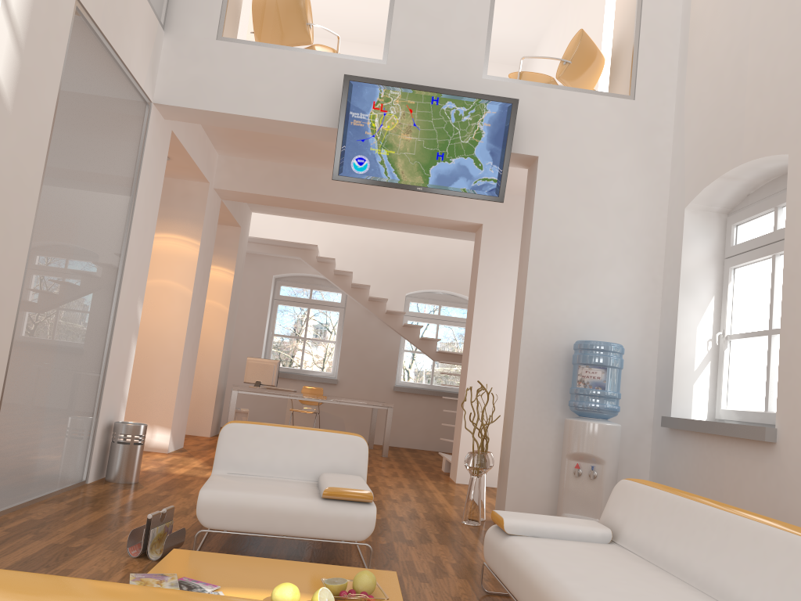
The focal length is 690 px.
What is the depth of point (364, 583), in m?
2.662
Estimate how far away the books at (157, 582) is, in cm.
253.3
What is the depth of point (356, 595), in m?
2.595
